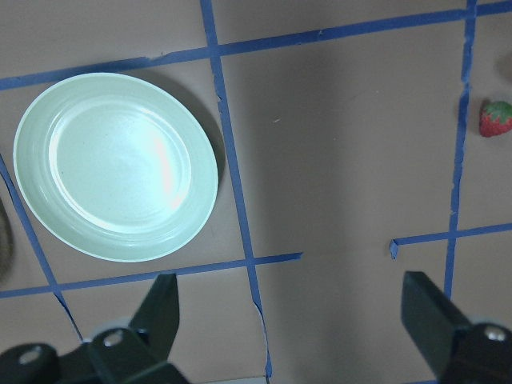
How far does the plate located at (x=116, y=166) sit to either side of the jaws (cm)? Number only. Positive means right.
-16.6
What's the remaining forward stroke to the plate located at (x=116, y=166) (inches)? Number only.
9.0
